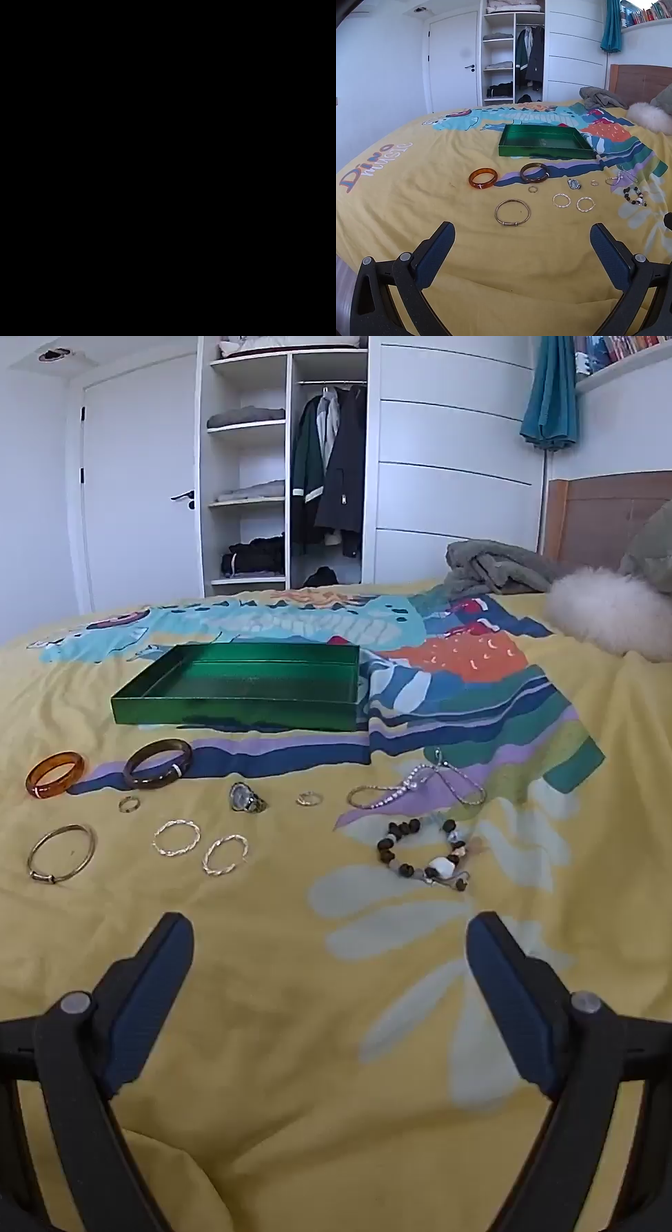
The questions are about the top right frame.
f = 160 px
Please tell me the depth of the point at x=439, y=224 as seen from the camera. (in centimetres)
28.3 centimetres from the camera.
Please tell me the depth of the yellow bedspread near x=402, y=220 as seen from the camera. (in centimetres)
28.2 centimetres from the camera.
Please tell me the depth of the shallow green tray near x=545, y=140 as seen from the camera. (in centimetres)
58.2 centimetres from the camera.
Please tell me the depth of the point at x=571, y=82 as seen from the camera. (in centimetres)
147.7 centimetres from the camera.
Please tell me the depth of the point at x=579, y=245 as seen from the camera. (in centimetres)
22.6 centimetres from the camera.
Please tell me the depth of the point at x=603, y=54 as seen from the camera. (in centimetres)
120.6 centimetres from the camera.
